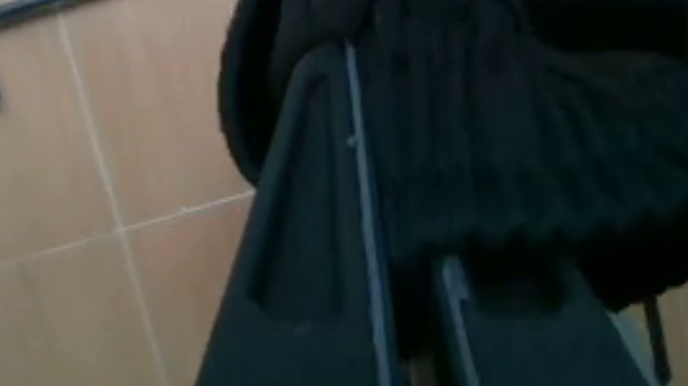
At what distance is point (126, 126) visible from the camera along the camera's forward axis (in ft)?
3.998

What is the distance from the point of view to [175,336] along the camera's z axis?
1274mm

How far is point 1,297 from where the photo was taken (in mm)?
1230

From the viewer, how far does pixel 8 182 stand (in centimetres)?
120.7

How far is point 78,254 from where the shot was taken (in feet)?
4.056

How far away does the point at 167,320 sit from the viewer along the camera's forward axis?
1.269 metres

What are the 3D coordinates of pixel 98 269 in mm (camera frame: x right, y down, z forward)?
(-363, 111, 1244)

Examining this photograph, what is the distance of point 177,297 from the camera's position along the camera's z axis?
4.153 feet

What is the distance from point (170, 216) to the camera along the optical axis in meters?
1.247

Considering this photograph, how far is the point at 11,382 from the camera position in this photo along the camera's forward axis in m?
1.250
